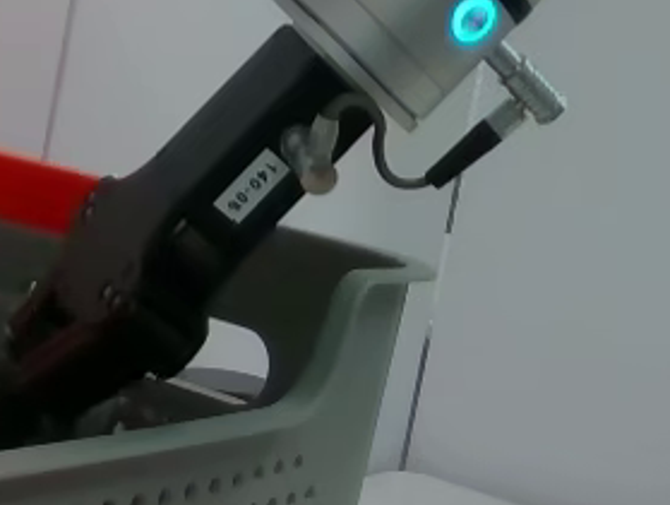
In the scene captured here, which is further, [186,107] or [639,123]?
[639,123]

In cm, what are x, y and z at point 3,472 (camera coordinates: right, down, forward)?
(-6.3, 4.2, 29.2)

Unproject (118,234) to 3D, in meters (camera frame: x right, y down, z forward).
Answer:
(-0.059, -0.005, 0.410)

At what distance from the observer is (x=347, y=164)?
87.2cm

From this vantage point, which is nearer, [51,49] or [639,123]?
[51,49]

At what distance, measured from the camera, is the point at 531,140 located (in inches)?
37.90

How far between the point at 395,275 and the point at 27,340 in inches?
4.16

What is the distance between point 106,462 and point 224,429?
4.3 cm

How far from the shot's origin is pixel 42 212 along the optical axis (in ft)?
1.79

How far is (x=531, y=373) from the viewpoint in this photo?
963mm

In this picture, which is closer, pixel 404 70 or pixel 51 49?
pixel 404 70

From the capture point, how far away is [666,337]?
36.28 inches

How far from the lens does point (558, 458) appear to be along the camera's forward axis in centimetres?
95.5

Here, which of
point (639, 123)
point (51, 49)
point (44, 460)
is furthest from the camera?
point (639, 123)

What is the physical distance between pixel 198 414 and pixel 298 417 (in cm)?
13.3

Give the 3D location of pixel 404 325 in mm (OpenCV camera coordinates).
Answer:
(46, 49, 970)

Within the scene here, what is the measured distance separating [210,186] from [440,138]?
22.63 inches

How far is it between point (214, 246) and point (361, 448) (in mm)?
77

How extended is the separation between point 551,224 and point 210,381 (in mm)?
439

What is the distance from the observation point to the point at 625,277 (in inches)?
36.76

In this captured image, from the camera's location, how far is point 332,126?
40.1cm

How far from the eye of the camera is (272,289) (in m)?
0.49

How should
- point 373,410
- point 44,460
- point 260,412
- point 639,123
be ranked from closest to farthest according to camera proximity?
1. point 44,460
2. point 260,412
3. point 373,410
4. point 639,123
